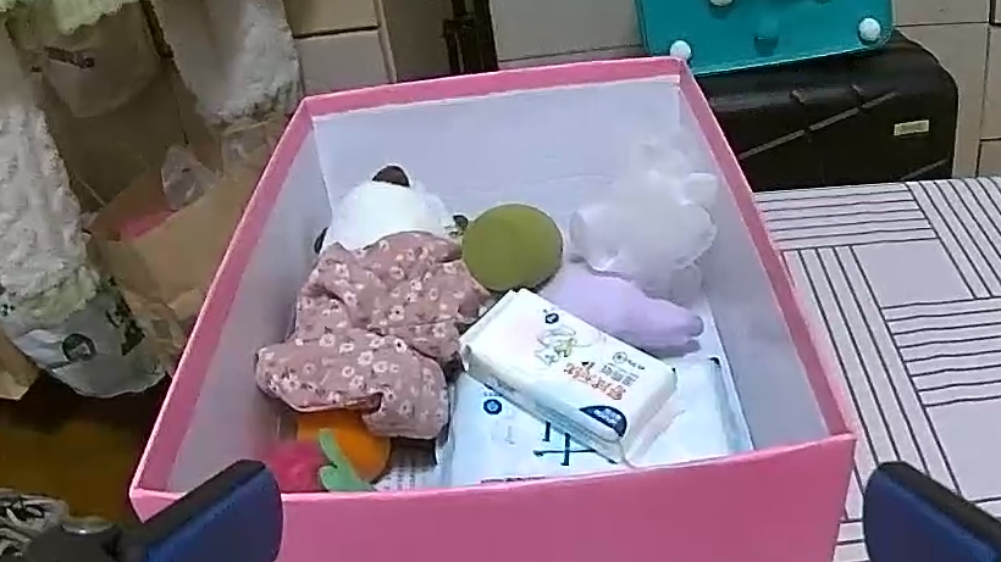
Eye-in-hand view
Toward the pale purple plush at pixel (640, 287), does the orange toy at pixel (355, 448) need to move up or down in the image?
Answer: Up
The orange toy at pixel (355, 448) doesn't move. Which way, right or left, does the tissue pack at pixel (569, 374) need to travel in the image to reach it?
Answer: Left
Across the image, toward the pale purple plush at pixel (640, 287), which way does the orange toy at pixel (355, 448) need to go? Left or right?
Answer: Right
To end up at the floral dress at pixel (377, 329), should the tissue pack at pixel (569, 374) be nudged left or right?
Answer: Left
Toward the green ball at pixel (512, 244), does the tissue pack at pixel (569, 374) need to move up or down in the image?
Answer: Up
